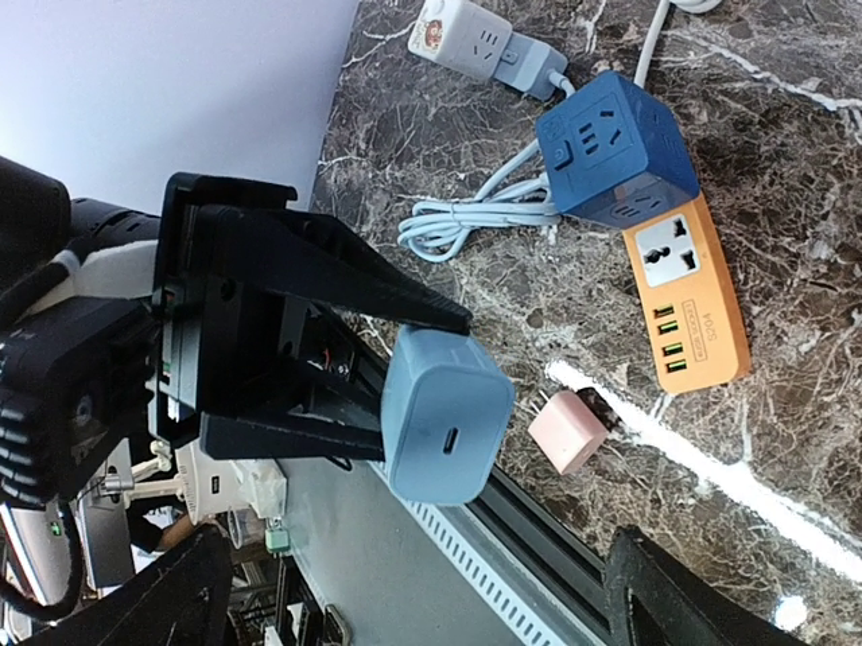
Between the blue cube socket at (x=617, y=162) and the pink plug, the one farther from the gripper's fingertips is the pink plug.
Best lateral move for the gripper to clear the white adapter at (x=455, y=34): left.
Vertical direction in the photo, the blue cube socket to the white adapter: up.
